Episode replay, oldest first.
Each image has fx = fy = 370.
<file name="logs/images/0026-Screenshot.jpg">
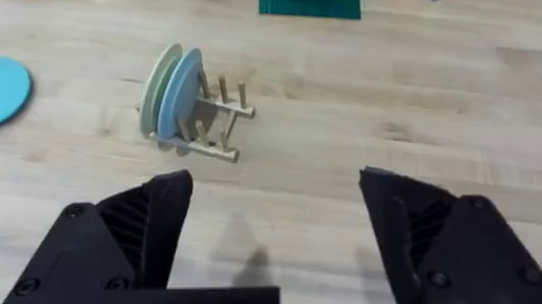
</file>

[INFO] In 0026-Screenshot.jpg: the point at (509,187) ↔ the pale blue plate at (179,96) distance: 42 cm
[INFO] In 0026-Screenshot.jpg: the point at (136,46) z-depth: 54 cm
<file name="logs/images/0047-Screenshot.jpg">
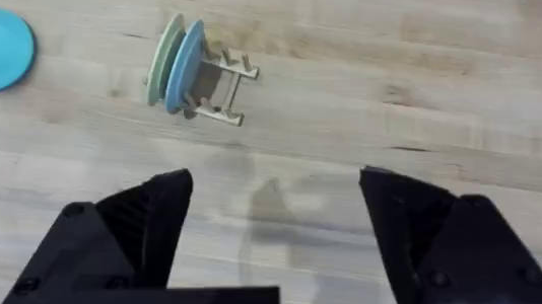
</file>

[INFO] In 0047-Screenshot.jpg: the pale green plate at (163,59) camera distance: 40 cm
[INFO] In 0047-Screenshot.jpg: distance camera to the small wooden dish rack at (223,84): 51 cm
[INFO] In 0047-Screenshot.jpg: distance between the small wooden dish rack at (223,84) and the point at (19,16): 29 cm
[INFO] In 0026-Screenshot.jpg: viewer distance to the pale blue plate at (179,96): 40 cm
